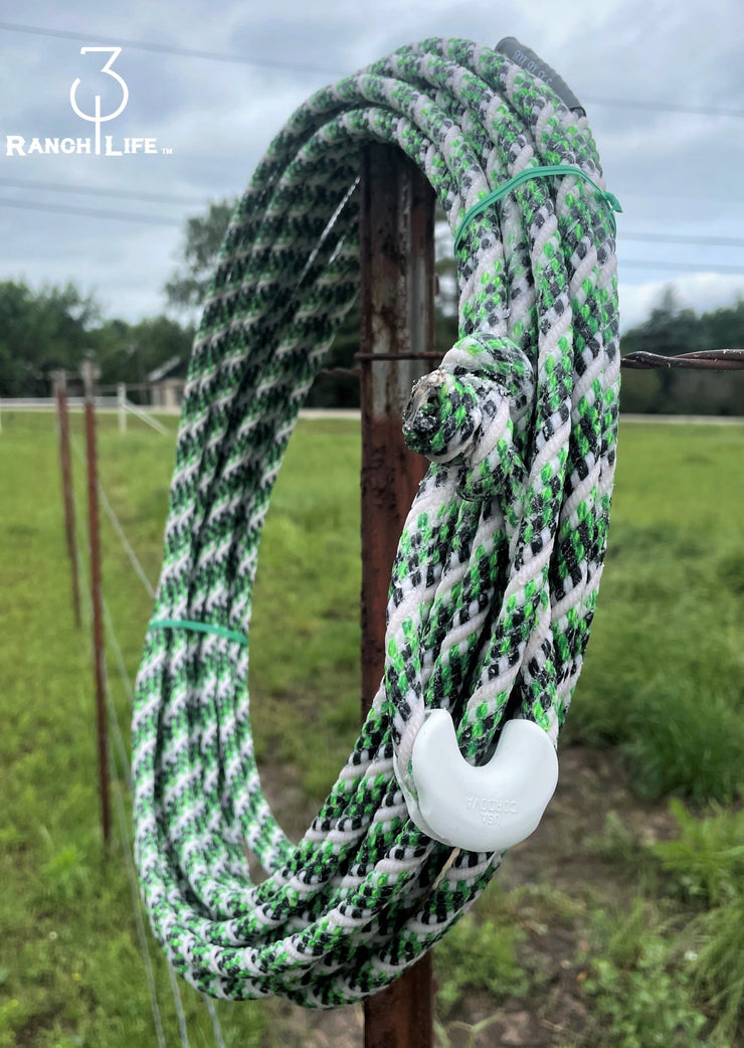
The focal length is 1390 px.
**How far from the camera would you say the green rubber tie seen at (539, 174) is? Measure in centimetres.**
54.3 cm.

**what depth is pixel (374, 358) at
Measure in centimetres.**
67.7 cm.

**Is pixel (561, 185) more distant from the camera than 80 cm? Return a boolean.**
False

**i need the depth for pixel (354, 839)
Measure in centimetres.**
56.2 cm.

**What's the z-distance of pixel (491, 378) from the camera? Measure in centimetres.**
49.6 cm.

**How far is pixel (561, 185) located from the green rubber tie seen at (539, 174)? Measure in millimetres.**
10 mm.

